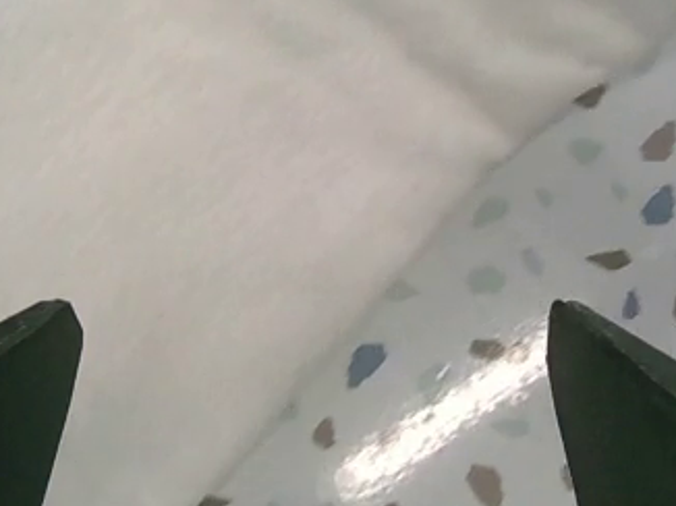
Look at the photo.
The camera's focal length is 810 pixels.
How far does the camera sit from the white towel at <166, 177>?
289 mm
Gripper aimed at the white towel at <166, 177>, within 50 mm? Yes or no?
no
